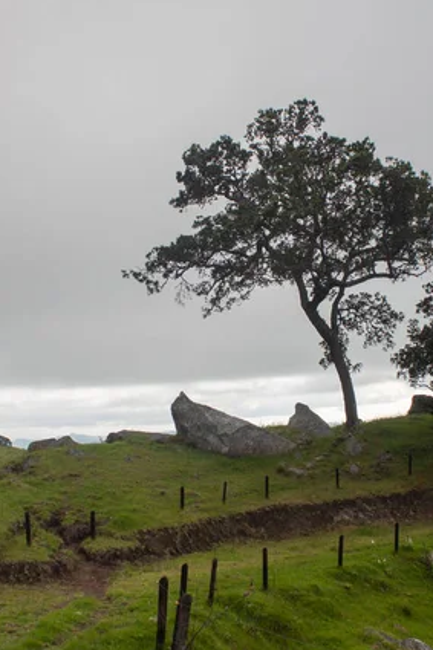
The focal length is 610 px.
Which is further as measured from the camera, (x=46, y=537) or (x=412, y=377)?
(x=412, y=377)

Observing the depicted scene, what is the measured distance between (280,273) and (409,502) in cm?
1975

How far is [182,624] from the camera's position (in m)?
14.0

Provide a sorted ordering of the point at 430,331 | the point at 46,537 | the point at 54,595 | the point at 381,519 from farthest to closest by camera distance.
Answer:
the point at 430,331
the point at 381,519
the point at 46,537
the point at 54,595

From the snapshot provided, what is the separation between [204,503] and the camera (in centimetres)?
3670

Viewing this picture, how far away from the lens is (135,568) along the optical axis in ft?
92.7

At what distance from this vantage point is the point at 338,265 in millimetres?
51294

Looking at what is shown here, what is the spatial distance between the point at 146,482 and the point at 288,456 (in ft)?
38.9

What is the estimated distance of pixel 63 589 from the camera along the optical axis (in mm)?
24680

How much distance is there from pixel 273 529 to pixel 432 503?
11325mm

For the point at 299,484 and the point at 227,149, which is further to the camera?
the point at 227,149

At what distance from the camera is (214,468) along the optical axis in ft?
144

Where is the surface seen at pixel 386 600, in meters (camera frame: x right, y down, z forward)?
(6.91, 11.20, 24.49)

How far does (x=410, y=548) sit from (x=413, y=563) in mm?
1297

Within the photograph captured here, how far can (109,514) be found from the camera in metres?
33.4

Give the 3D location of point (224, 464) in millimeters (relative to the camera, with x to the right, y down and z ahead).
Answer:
(582, 10258, 45005)

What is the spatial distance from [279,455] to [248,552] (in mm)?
15944

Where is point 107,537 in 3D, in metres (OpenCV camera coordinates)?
(-5.45, 10.71, 30.97)

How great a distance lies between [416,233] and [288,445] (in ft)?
65.2

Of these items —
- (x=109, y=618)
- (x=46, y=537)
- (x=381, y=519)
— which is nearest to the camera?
(x=109, y=618)

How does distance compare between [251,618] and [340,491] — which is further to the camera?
[340,491]

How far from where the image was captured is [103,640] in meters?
17.5

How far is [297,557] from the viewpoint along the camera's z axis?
94.4ft
